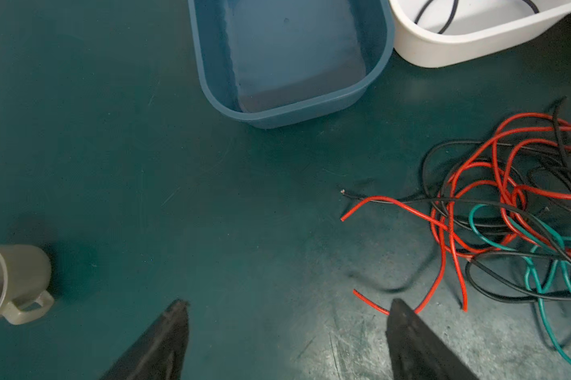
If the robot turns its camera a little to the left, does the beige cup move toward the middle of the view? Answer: Yes.
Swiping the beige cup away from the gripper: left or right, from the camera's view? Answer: Left.
